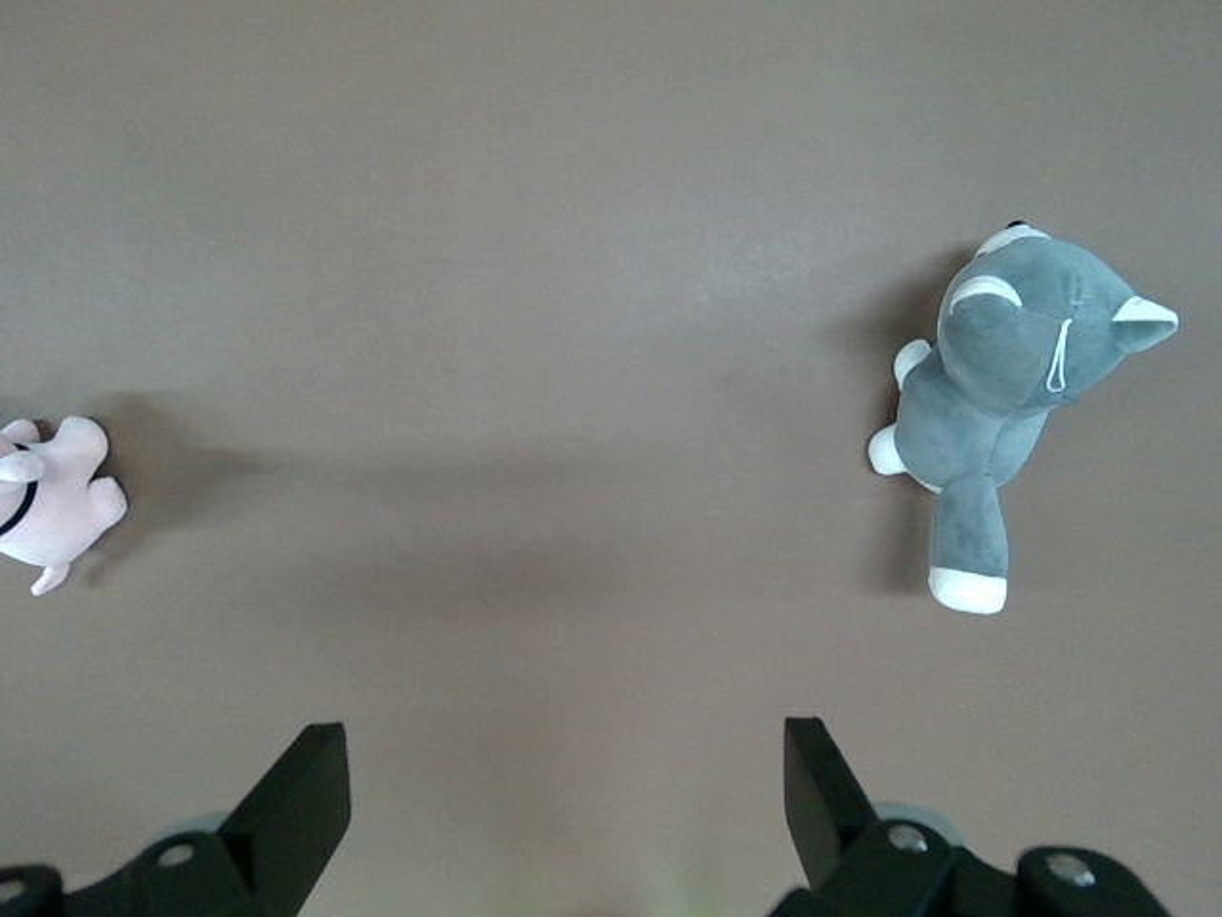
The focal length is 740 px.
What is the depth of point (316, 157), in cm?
58.0
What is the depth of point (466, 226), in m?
0.586
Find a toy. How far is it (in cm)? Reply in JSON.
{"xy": [58, 511], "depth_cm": 57.1}
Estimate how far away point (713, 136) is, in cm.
57.1
